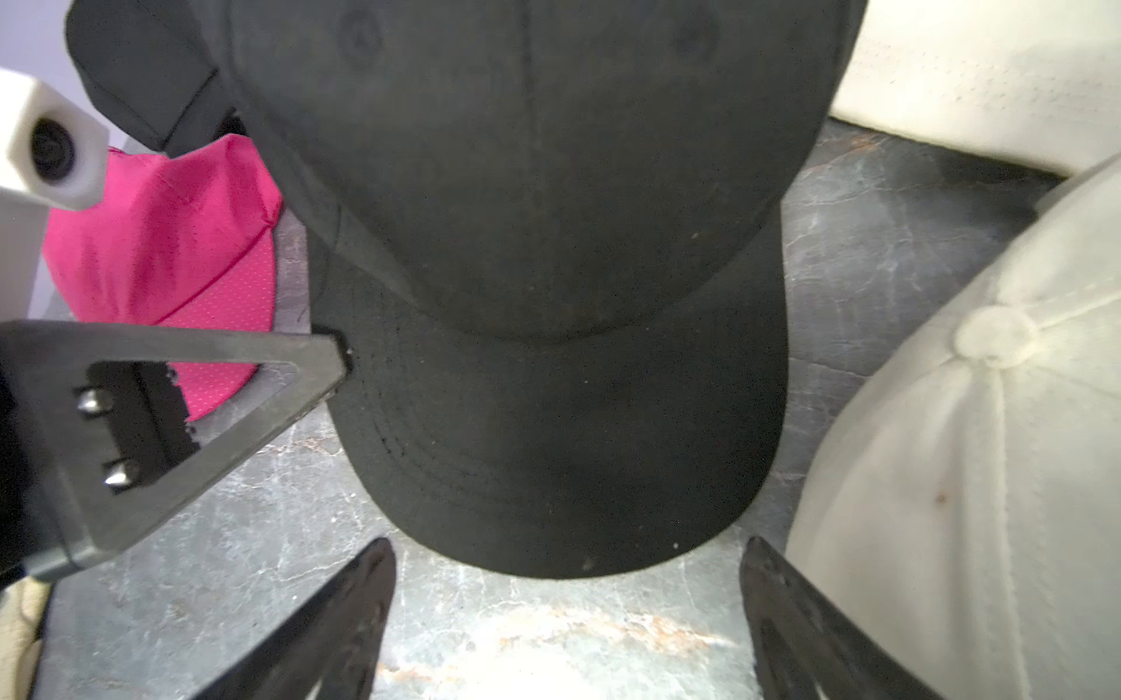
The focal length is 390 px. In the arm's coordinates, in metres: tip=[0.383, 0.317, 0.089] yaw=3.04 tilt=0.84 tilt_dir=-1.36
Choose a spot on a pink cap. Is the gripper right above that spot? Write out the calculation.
Pink cap: pixel (161, 256)
Where the gripper would land: (617, 534)
Error right in the image ≈ -0.281 m
Error up in the image ≈ 0.143 m
Image right, in the arm's axes = (cos(yaw), sin(yaw)) = (cos(3.04), sin(3.04)) = (-0.995, 0.101)
Image up, in the arm's axes = (-sin(yaw), cos(yaw)) = (-0.101, -0.995)
Move = error right * image right + error up * image up = -0.281 * (-0.995, 0.101) + 0.143 * (-0.101, -0.995) = (0.265, -0.171) m
Goal = tip + move = (0.383, 0.317) + (0.265, -0.171) = (0.648, 0.146) m
Length of the move = sqrt(0.265^2 + (-0.171)^2) = 0.315 m
Lined up (within 0.02 m)? 0.315 >= 0.02, so no
